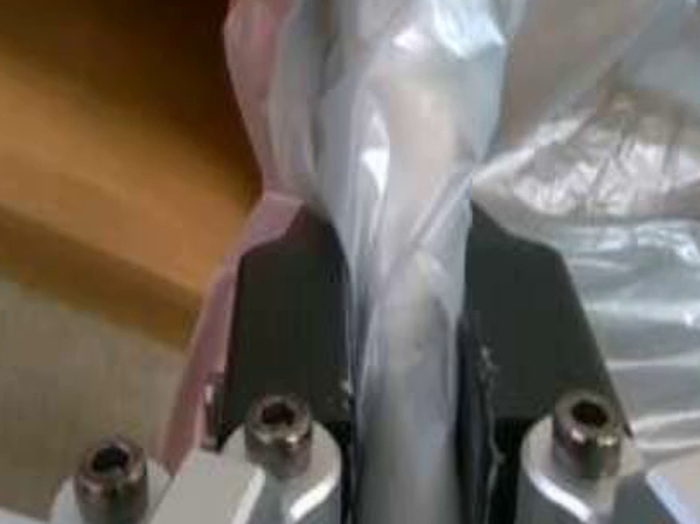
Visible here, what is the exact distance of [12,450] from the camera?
45.5cm

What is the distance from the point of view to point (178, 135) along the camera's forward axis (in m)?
0.521

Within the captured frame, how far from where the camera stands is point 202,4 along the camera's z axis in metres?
0.584

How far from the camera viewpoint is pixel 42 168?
45.8cm

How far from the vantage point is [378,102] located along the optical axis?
0.122m

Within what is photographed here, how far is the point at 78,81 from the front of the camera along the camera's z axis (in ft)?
1.629

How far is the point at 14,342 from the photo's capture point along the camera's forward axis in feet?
1.575
